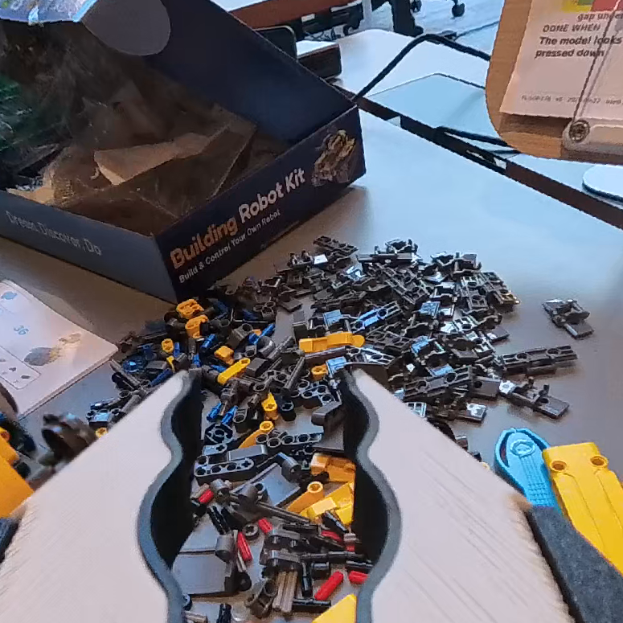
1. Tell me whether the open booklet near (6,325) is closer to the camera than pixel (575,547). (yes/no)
No
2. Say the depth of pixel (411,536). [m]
About 0.086 meters from the camera.
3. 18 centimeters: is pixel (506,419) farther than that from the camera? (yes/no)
Yes
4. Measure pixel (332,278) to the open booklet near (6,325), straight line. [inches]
Around 9.7 inches, point to point.
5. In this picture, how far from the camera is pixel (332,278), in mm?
It's about 466 millimeters away.
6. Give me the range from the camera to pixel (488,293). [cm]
The depth is 41.4 centimeters.
